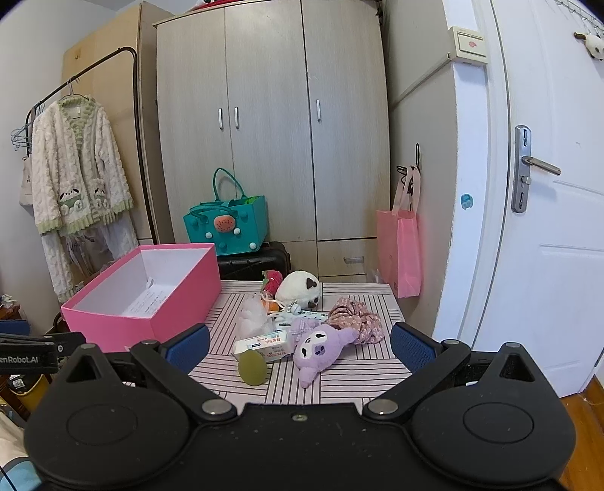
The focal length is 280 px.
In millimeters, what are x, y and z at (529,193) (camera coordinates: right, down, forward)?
(592, -177, 523)

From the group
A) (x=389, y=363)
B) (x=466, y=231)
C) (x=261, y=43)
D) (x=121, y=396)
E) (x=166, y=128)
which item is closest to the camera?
(x=121, y=396)

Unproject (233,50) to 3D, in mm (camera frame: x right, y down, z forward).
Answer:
(-294, -944, 959)

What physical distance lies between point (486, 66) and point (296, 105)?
82.2 cm

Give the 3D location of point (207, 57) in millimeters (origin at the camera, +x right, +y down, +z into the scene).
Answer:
(-417, -929, 967)

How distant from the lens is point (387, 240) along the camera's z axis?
3.430ft

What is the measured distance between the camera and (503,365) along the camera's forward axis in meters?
0.066

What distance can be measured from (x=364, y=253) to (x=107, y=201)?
1.326m

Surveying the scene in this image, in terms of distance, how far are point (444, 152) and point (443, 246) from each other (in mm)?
251

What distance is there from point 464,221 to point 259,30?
45.09 inches

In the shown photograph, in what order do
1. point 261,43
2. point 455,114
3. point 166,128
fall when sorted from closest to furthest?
1. point 455,114
2. point 261,43
3. point 166,128

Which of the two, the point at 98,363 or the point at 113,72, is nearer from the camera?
the point at 98,363

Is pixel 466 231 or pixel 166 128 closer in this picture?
pixel 466 231

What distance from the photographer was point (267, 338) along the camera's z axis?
0.378 metres

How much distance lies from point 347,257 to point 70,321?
1195 mm

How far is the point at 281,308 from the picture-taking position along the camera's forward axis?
512 mm

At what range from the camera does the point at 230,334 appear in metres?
0.470

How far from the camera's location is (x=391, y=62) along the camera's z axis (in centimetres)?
99.0

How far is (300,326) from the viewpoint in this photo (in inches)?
16.19

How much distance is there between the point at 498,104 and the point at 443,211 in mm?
330

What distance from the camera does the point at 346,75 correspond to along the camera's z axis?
101.5cm

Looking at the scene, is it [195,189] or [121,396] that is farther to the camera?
[195,189]

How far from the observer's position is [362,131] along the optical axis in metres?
1.119
